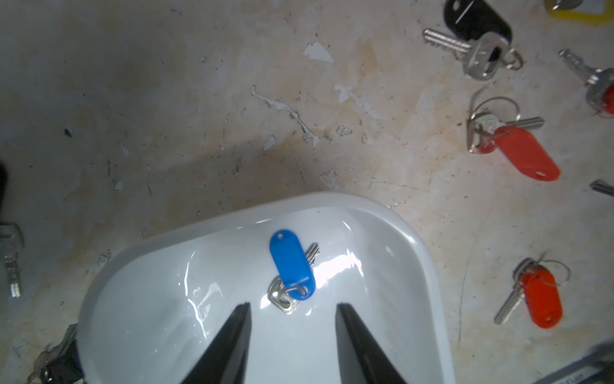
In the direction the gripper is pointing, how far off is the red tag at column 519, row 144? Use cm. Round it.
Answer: 9 cm.
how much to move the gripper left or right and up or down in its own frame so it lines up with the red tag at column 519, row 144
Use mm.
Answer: 153 mm to the right / 48 mm up.
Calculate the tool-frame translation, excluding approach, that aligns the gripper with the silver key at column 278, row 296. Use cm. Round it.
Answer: 2 cm to the left / 5 cm down.
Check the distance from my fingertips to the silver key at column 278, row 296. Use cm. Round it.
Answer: 7 cm.
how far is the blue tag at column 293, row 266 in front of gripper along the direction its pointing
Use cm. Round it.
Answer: 5 cm.
